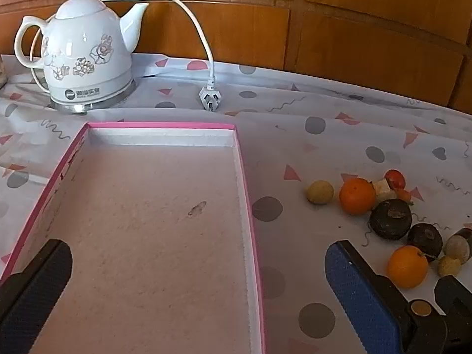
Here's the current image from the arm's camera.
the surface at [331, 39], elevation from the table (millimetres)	95
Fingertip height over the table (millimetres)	110
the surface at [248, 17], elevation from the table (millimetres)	115
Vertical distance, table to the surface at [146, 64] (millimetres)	25
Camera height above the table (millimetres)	214
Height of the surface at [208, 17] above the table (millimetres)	110
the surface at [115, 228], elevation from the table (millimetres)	0
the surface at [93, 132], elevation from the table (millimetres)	18
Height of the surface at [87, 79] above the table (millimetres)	50
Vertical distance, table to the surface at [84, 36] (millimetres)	116
